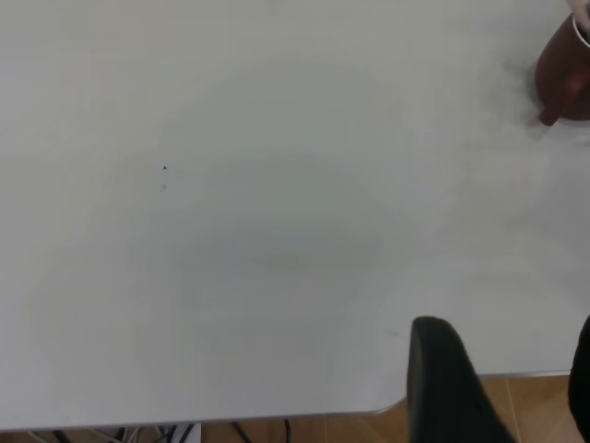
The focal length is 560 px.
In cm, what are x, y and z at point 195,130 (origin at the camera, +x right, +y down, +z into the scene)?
(-10.4, -9.6, 55.8)

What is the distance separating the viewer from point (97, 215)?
0.516 meters

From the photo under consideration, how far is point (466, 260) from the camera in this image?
0.504 meters

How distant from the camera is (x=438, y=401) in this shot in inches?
3.54

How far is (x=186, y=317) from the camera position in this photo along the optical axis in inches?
18.77

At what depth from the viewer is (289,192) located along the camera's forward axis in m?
0.530

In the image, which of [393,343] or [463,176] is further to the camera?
[463,176]

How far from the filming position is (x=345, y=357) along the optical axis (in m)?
0.465

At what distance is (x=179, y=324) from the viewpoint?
1.556 ft

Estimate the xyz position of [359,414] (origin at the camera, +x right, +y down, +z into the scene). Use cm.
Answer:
(4.7, 14.9, 45.1)

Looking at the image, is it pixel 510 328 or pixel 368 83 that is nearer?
pixel 510 328

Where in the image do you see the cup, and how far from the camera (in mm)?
(564,73), 532 mm

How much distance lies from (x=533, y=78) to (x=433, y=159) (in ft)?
0.494

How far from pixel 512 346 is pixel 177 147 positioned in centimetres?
35.3

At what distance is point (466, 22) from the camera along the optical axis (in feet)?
2.053

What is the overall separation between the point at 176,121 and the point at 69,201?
0.127 meters

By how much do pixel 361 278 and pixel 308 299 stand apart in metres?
0.051

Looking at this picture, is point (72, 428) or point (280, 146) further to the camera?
point (280, 146)
